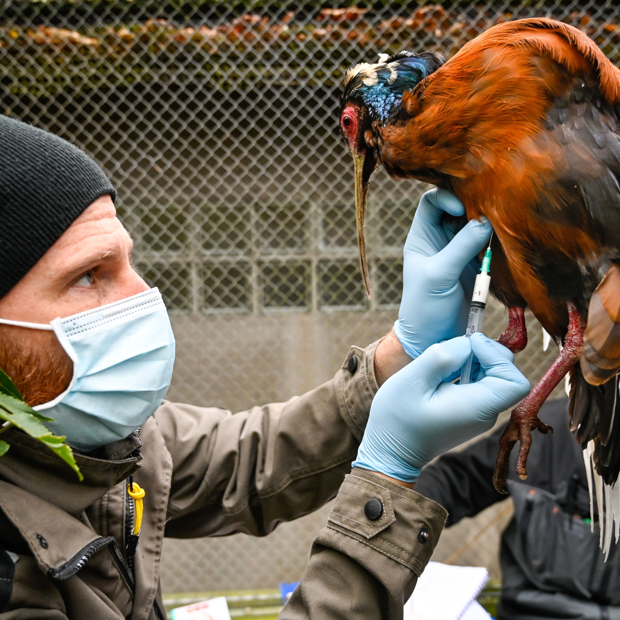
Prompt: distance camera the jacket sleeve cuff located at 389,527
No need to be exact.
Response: 659 mm

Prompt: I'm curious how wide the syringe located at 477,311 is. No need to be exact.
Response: 11 mm

